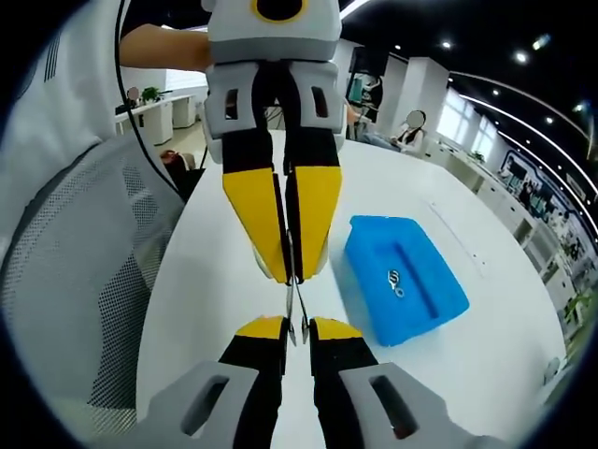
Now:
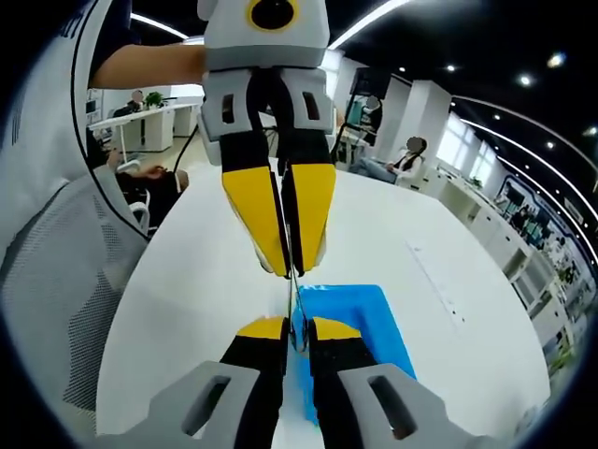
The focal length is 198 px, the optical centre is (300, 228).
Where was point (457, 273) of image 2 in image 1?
[471, 228]
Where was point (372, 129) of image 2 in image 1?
[373, 105]
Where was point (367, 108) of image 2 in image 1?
[367, 85]
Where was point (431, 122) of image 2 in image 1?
[430, 97]
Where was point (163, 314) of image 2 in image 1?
[217, 265]
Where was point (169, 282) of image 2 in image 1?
[218, 235]
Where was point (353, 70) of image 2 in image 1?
[351, 49]
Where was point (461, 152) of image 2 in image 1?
[461, 126]
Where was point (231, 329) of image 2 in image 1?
hidden
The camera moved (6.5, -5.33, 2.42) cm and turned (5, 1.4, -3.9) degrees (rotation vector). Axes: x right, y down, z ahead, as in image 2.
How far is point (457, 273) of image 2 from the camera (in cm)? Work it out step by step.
Same point in image 1: (471, 228)
Lens distortion: too large to triangulate
Depth by eye ≈ 41.5 cm
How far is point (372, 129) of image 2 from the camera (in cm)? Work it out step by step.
Same point in image 1: (373, 105)
Lens distortion: too large to triangulate
Depth by eye ≈ 174.6 cm
